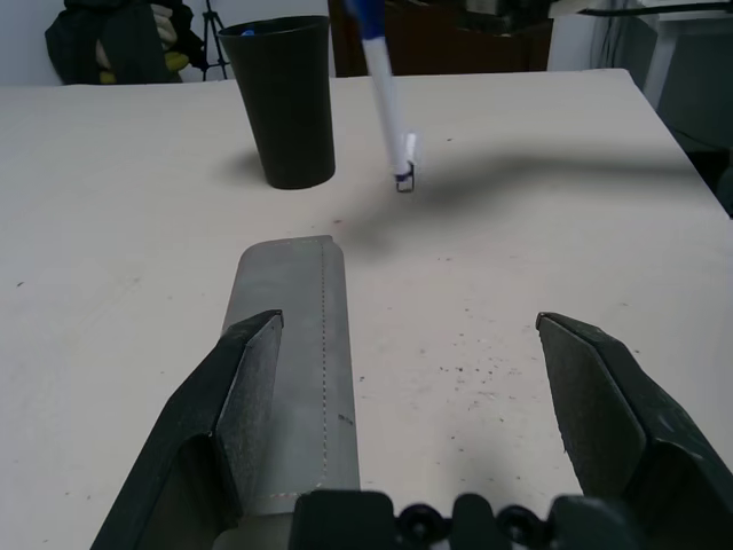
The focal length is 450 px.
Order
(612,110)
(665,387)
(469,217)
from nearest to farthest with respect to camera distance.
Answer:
(665,387)
(469,217)
(612,110)

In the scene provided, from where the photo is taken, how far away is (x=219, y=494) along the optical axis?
0.263 ft

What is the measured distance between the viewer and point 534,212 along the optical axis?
298 millimetres

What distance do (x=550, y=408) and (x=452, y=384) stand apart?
0.129 ft

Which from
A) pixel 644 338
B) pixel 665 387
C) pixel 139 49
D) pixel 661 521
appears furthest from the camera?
pixel 139 49

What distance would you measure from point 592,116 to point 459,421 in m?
0.379

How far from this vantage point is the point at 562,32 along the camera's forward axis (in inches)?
65.47

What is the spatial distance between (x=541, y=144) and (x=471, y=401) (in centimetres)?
28.4

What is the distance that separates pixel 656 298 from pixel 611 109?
29.8 cm

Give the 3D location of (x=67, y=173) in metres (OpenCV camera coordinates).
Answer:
(-0.302, -0.105, 0.440)

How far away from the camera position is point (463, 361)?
201 millimetres

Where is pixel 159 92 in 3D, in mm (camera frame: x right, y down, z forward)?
(-329, -292, 692)

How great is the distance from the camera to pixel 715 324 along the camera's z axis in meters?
0.204

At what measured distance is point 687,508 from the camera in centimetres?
6.8

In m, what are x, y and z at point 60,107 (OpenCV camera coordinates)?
(-0.475, -0.263, 0.675)

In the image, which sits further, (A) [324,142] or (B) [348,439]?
(A) [324,142]

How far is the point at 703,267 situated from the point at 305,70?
0.890 ft

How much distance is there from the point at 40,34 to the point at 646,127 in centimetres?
180.7

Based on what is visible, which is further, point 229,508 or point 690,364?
point 690,364

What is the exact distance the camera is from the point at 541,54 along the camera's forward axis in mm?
1671

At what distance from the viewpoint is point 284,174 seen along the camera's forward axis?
0.354 metres

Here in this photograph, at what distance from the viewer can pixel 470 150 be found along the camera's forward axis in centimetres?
39.3
